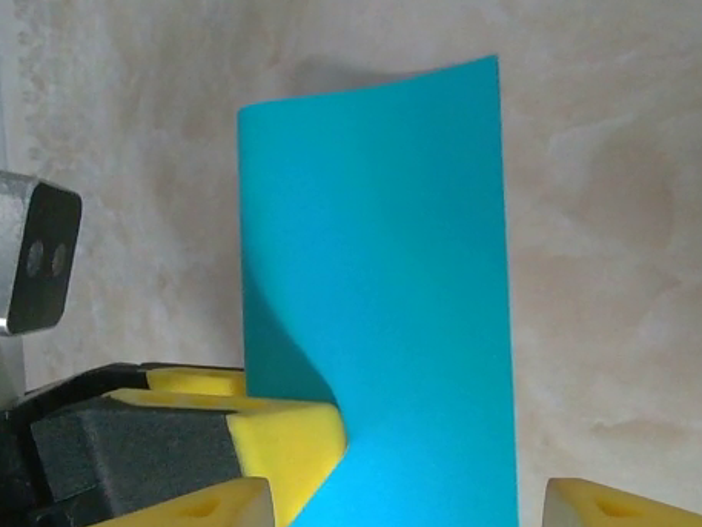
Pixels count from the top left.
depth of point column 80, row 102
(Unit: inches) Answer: Close to 16.1 in.
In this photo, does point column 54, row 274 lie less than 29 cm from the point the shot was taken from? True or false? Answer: true
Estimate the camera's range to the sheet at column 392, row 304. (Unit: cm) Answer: Somewhere near 17.0 cm.
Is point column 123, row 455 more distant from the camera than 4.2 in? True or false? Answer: true
